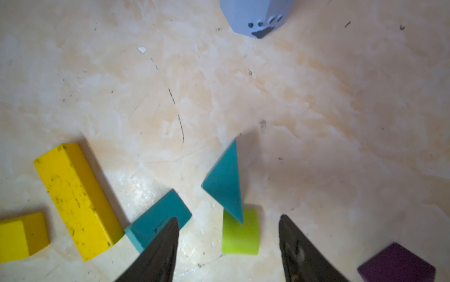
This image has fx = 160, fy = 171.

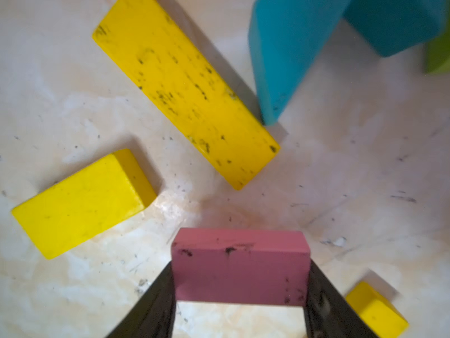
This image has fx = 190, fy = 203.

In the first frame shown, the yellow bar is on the left.
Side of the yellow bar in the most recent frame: left.
